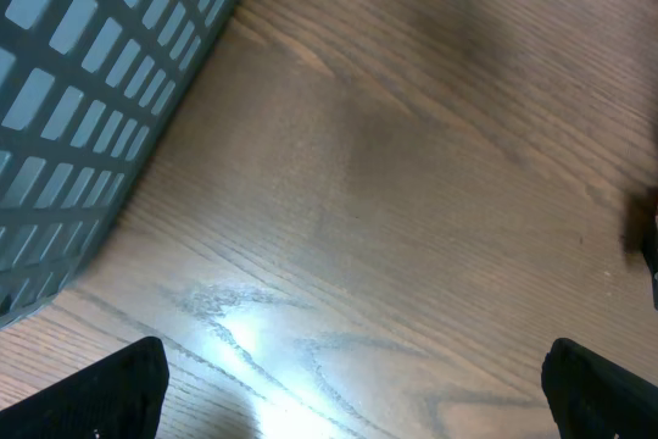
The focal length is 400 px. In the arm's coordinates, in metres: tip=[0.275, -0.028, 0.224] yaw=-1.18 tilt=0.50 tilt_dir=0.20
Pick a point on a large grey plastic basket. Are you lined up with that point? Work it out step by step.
Large grey plastic basket: at (78, 66)
Spot straight below the gripper: (323, 270)
Offset right in the image: about -0.115 m
Offset up in the image: about 0.105 m
Image right, in the arm's axes = (cos(yaw), sin(yaw)) = (cos(-1.18), sin(-1.18)) = (0.381, -0.925)
Image up, in the arm's axes = (-sin(yaw), cos(yaw)) = (0.925, 0.381)
Move = offset right * image right + offset up * image up = -0.115 * (0.381, -0.925) + 0.105 * (0.925, 0.381) = (0.053, 0.146) m
New position = tip + move = (0.275, -0.028) + (0.053, 0.146) = (0.328, 0.118) m
Distance to move = sqrt(0.053^2 + 0.146^2) = 0.155 m
Lined up (within 0.02 m)? 0.155 >= 0.02, so no
